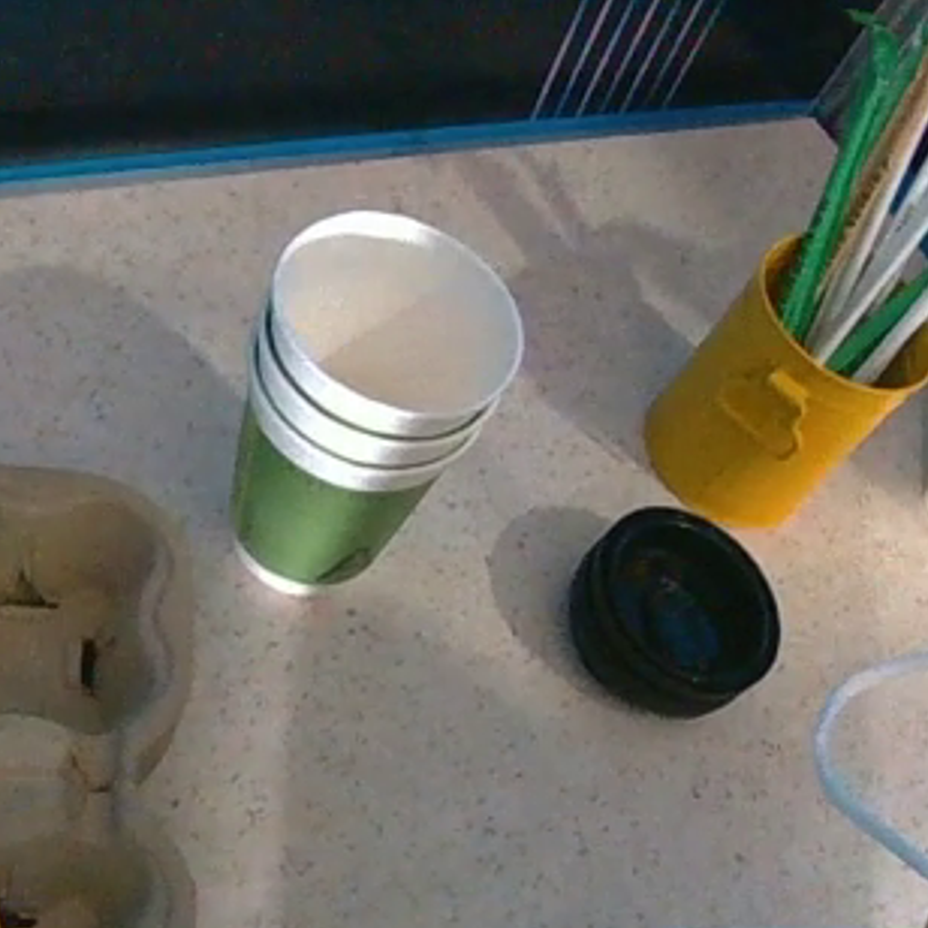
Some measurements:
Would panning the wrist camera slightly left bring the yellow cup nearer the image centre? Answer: no
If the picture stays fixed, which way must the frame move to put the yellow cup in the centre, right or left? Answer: right
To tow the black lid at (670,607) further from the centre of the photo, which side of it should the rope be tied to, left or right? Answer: right
